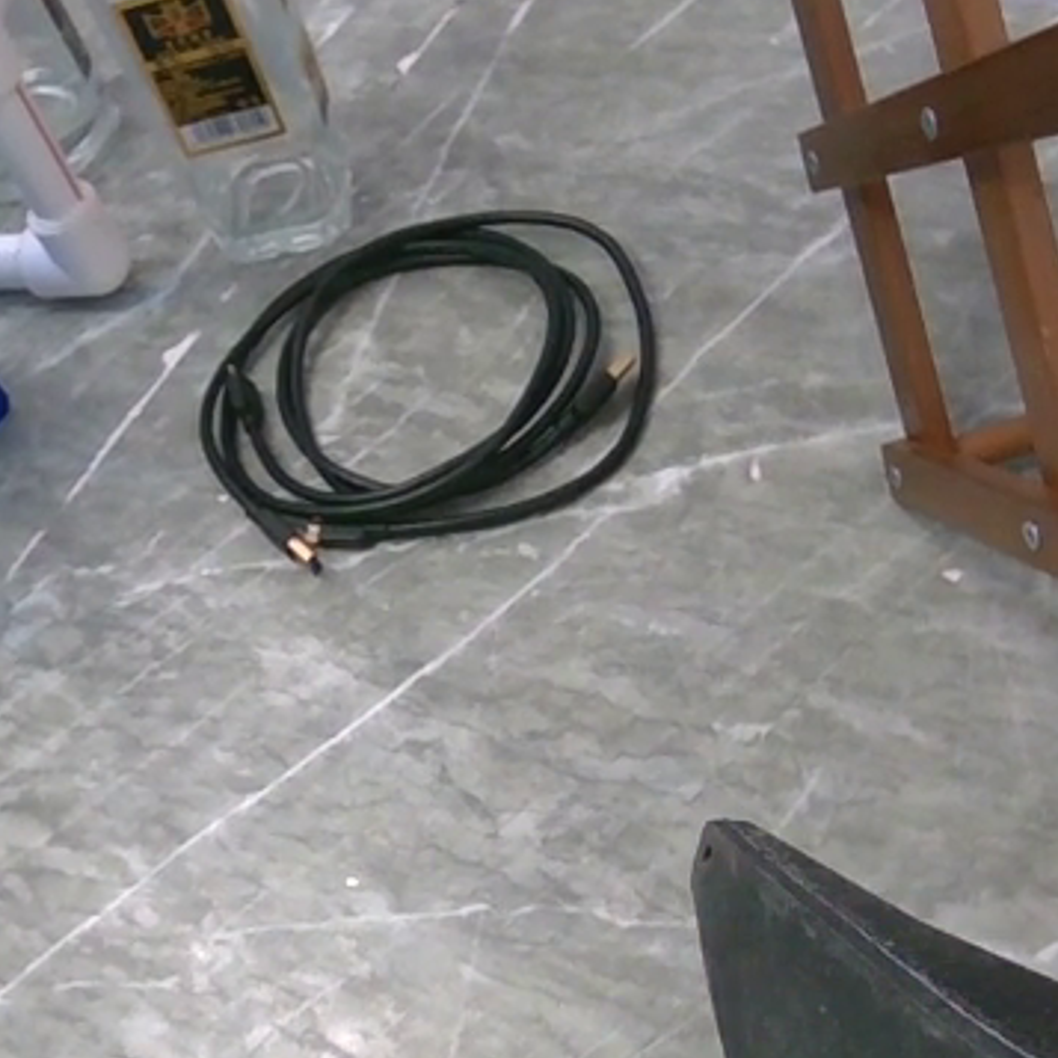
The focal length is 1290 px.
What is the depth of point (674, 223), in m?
0.52
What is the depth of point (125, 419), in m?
0.56
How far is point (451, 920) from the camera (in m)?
0.41
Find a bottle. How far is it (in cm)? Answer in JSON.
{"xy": [223, 48], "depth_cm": 49.0}
